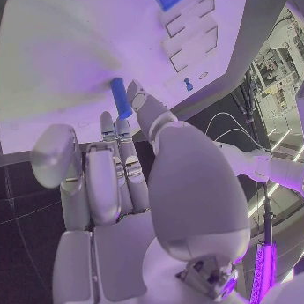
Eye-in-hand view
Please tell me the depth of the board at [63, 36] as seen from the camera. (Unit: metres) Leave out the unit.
0.059
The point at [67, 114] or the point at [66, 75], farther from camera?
point at [67, 114]
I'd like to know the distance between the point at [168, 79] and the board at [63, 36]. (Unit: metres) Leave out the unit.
0.175
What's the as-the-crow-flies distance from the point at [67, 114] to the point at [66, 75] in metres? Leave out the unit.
0.068
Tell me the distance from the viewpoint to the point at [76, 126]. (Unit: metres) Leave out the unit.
0.189
